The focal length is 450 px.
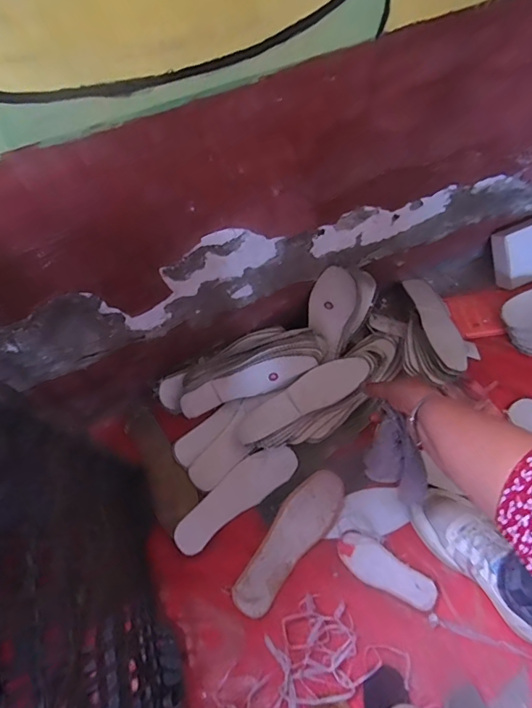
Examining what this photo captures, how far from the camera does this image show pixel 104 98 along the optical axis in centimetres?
32.4

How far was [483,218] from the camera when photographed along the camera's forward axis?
0.757 m

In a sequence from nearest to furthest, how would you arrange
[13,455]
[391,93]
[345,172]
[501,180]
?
[13,455] < [391,93] < [345,172] < [501,180]

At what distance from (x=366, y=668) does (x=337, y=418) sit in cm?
33.9

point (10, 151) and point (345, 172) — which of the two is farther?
point (345, 172)

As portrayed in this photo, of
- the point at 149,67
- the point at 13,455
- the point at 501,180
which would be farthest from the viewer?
the point at 501,180

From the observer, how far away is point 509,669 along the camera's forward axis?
60.9cm

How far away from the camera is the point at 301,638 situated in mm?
621

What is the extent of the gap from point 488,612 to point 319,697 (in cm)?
26.2

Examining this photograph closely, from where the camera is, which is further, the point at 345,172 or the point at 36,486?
the point at 345,172

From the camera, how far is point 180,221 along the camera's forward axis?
0.465m

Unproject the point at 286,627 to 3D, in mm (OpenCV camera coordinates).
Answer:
(29, 383, 628)

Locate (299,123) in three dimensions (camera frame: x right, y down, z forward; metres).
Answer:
(0.032, -0.220, 0.428)

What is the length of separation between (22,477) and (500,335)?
0.765 m

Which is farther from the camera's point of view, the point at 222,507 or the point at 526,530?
the point at 222,507

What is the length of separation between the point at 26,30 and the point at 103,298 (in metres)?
0.278

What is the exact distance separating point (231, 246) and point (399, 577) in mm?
518

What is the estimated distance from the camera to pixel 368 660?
23.93 inches

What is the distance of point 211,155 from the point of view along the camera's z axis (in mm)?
413

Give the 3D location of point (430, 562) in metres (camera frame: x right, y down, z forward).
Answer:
(0.243, 0.308, 0.661)

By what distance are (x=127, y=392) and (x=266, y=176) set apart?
422 mm

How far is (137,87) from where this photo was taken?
0.329 meters

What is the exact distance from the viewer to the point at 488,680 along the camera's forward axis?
1.991ft
